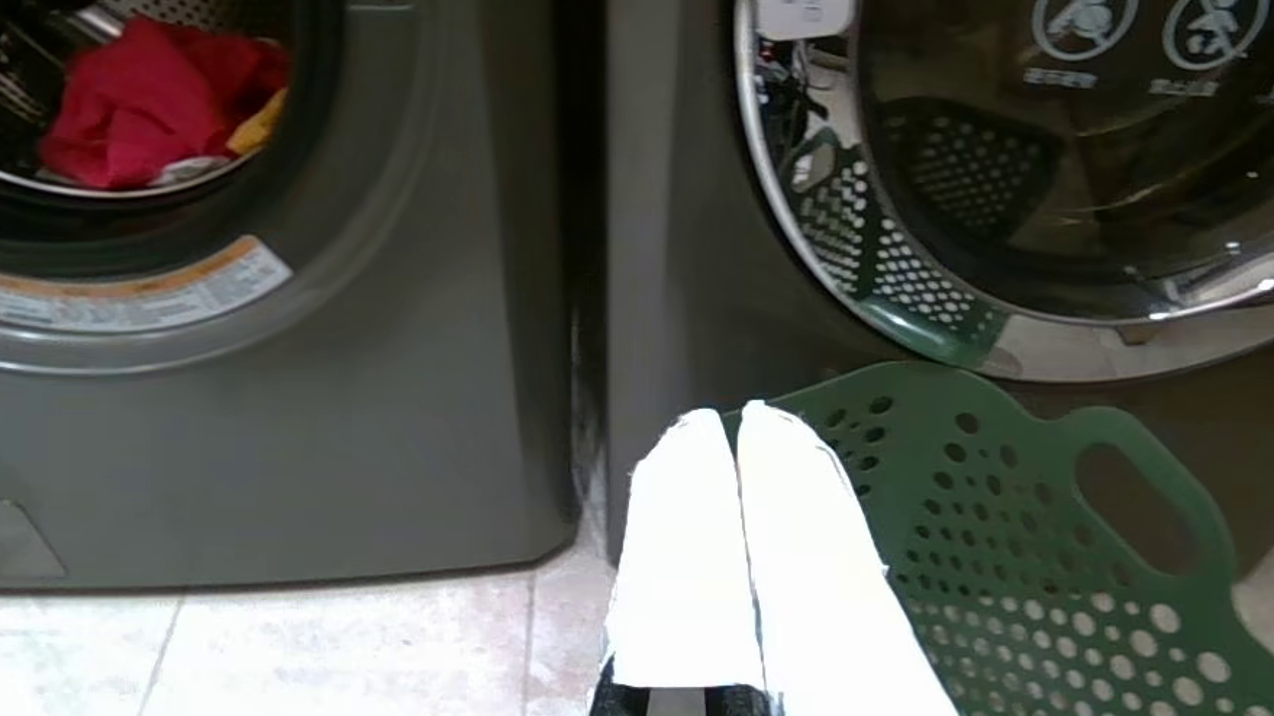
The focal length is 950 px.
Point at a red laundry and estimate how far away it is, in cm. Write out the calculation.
Pixel: (165, 90)
Endpoints: (151, 178), (181, 26)
Apparent size = √((181 - 151)² + (178 - 26)²) = 155 px
Real size ≈ 11.5 cm
Distance = focal length × real size / apparent size = 950 × 11.5 / 155 = 70.5 cm
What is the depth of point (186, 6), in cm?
95.0
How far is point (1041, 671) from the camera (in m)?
0.70
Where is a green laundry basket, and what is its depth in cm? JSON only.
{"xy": [1132, 706], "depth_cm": 63.0}
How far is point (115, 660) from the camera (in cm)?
82.5
